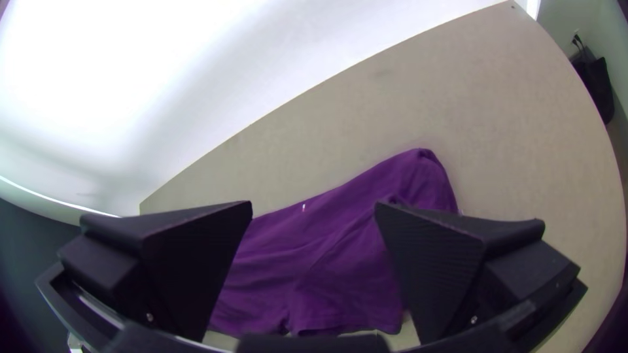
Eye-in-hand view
<question>camera to the t-shirt at 327,255 distance pls
Give it in cm.</question>
<answer>22.3 cm</answer>
<question>Could you tell me how far apart the spot at pixel 421,130 and the t-shirt at 327,255 really are? Give it in cm.</question>
<answer>18.4 cm</answer>
<question>Let me know whether the spot at pixel 242,172 is farther from the camera than 80 cm. Reply YES or NO.</question>
<answer>NO</answer>
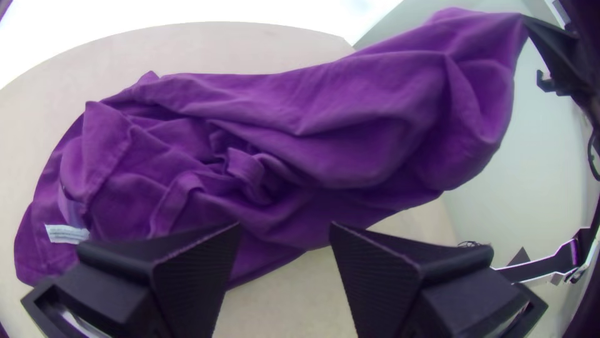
<question>camera to the t-shirt at 375,126 distance pls
Give it in cm.</question>
<answer>14.7 cm</answer>
<question>Could you tell me how far apart the spot at pixel 368,280 and the spot at pixel 154,117 really are? Give it in cm.</question>
<answer>21.6 cm</answer>
<question>Let me know whether the spot at pixel 154,117 is farther from the camera than 45 cm. Reply YES or NO.</question>
<answer>NO</answer>
